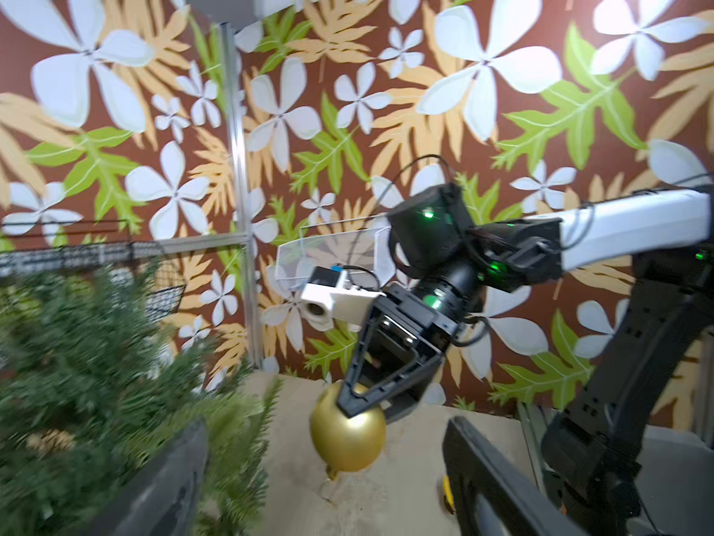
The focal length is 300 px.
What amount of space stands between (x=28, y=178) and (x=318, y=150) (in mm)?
576

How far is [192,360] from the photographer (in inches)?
9.91

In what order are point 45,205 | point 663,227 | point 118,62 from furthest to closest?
1. point 118,62
2. point 45,205
3. point 663,227

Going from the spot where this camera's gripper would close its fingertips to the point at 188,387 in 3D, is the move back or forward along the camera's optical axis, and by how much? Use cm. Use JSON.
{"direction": "forward", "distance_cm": 13.0}

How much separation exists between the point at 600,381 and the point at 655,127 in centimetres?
45.1

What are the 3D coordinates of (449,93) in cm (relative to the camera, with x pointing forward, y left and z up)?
(66.4, -19.3, 35.0)

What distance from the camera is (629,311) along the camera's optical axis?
40.7cm

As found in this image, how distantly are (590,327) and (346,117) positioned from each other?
0.684 m

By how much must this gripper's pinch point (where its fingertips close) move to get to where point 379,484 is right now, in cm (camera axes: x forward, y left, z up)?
(41.5, -4.5, -28.8)

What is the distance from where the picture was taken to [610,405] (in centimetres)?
39.2

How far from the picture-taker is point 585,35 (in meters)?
0.580

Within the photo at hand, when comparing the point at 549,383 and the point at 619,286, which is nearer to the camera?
the point at 619,286

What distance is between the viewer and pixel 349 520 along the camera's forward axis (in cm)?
44.9

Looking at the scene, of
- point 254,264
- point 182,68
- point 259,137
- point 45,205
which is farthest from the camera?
point 254,264

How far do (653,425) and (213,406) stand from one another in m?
0.833

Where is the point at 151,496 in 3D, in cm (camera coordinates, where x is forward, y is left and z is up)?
(6.1, 4.5, -4.6)

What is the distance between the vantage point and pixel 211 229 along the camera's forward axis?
2.585 ft

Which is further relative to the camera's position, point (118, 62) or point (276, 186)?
point (276, 186)

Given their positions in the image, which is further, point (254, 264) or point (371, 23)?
point (254, 264)

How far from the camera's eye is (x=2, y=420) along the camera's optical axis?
0.553 ft

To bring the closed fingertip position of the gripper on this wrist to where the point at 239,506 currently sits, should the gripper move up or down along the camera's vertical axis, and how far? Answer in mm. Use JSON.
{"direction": "down", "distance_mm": 121}

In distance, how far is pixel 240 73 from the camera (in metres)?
0.839

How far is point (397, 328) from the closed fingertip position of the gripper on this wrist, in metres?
0.145

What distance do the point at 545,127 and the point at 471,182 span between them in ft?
0.511

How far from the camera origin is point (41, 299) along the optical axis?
17.9cm

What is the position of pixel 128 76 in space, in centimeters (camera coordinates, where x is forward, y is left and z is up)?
(56.1, 46.5, 36.5)

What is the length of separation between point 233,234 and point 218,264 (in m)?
0.092
